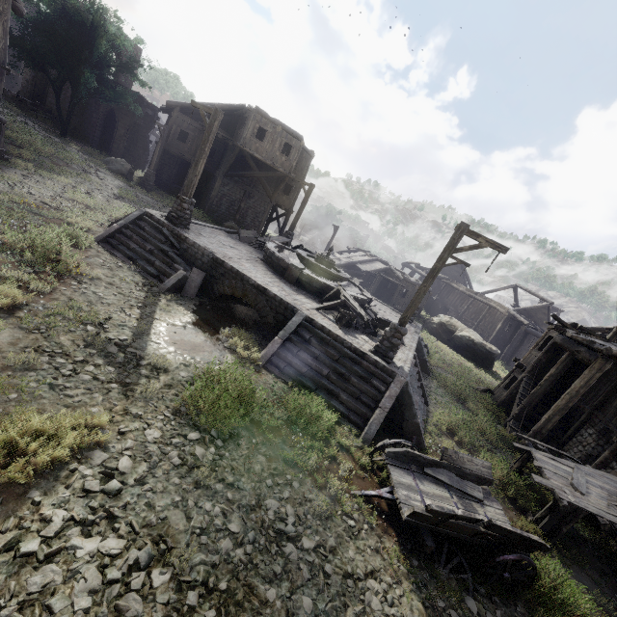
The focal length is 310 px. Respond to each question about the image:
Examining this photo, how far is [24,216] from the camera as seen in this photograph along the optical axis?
404 inches

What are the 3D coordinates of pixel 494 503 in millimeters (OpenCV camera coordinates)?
(4324, 4548, 7188)

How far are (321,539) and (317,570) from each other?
1.63ft

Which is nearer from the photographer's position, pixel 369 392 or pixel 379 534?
pixel 379 534

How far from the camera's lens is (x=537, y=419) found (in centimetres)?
1620

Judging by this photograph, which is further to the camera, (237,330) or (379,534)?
(237,330)

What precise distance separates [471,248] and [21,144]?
23731 mm

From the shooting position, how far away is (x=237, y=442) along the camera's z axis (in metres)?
6.07

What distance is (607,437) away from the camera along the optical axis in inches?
474

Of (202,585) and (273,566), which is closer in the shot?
(202,585)

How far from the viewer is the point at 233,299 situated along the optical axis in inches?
509

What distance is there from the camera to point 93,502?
13.2 feet

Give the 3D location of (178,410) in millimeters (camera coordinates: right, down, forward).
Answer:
(-2579, 2023, 6137)

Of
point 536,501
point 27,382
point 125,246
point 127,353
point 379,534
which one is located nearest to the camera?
point 27,382

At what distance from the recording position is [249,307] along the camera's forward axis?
1285 centimetres

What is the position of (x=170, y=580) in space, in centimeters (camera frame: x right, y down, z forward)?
(-166, 327, 371)

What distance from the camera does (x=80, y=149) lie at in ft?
79.7

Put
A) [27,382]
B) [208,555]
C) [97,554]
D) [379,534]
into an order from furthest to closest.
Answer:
[379,534]
[27,382]
[208,555]
[97,554]

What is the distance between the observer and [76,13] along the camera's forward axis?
2255 cm

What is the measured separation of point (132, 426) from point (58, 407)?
1.15 m

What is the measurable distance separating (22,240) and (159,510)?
860cm

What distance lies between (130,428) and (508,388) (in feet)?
64.1

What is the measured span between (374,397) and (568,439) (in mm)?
11341
